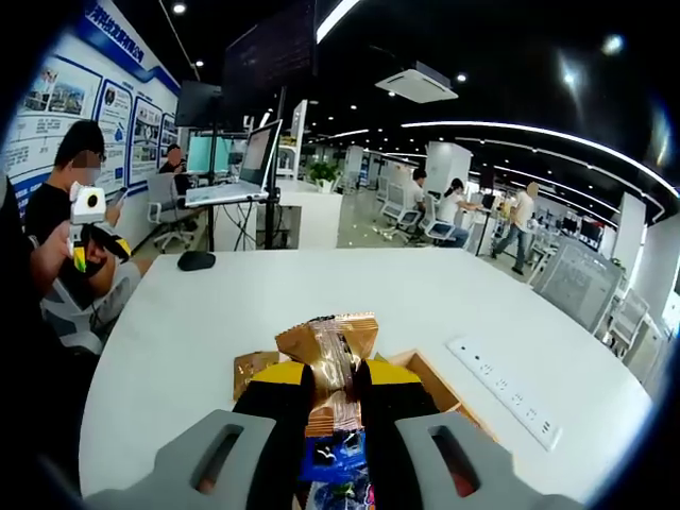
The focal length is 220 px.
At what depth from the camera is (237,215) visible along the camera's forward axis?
1.598m

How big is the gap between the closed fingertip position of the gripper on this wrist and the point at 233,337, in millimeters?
246

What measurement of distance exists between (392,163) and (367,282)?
492.4cm

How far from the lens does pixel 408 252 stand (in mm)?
783

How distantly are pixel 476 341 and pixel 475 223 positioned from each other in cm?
331.1

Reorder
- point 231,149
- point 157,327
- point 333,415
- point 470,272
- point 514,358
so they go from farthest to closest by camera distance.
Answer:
point 231,149 → point 470,272 → point 514,358 → point 157,327 → point 333,415

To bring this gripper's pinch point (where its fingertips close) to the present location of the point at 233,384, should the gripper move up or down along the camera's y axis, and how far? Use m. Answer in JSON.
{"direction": "down", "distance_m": 0.099}

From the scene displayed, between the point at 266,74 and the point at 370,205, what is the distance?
4483mm

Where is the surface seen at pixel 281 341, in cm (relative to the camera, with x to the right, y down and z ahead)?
(-3.0, 4.5, 11.3)

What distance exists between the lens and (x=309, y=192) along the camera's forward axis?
1914 millimetres

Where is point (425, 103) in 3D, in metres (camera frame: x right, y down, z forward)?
(1.687, -2.940, 3.231)

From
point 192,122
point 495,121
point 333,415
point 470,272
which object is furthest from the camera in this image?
point 495,121

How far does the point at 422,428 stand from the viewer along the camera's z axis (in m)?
0.051

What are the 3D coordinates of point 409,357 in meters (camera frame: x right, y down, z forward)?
(0.095, 0.128, 0.260)

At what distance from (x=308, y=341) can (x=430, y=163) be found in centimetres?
576.8

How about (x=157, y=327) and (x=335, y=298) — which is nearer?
(x=157, y=327)

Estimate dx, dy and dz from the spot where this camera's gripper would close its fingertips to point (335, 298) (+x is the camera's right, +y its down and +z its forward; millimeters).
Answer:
(-14, 23, 316)

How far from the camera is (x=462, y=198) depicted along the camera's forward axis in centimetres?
261.4

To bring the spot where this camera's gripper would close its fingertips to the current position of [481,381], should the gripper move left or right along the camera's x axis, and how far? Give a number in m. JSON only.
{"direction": "right", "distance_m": 0.215}

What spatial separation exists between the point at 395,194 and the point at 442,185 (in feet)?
7.593

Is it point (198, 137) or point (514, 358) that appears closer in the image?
point (514, 358)

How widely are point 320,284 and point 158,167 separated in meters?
3.431

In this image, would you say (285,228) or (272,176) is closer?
(272,176)

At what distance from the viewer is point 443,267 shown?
69.2 cm

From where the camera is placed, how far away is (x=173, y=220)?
208.0 cm

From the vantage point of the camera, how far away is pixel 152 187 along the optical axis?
1.862 m

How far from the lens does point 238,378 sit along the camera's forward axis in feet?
0.742
